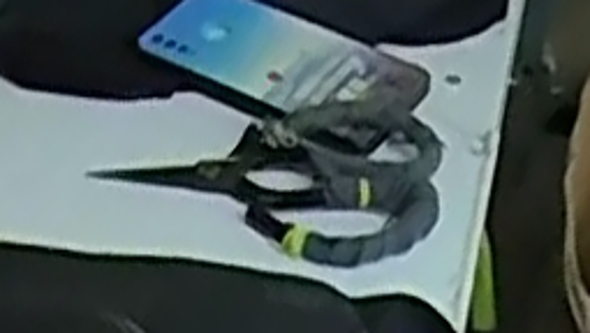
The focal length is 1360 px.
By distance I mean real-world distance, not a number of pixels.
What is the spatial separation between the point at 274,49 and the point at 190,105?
0.186 ft

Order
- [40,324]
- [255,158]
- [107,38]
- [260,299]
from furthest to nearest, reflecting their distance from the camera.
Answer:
[107,38] → [255,158] → [260,299] → [40,324]

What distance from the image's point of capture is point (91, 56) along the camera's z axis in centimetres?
79.0

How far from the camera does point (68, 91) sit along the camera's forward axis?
2.540 feet

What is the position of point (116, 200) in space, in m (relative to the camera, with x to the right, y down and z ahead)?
(-0.095, 0.018, 0.724)

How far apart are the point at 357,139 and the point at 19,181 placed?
0.186 meters

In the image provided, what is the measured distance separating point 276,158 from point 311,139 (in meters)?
0.023

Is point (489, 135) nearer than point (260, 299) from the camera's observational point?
No

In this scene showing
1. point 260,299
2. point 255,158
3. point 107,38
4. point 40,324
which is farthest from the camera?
point 107,38

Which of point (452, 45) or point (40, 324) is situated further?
point (452, 45)

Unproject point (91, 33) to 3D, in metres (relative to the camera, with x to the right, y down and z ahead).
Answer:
(-0.121, -0.079, 0.807)

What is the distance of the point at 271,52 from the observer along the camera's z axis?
76.7cm

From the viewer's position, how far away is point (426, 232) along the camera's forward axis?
675mm

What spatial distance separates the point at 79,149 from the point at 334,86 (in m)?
0.144

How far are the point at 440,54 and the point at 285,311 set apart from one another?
0.246 meters

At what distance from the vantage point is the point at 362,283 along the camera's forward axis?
0.659 metres

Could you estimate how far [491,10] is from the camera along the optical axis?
2.630 feet

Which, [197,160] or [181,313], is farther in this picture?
[197,160]

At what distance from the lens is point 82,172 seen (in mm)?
737

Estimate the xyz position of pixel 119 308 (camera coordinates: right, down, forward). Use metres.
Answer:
(-0.073, 0.059, 0.563)

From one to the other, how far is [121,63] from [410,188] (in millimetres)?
205

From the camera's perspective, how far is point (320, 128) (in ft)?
2.376

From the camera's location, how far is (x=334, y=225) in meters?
0.685
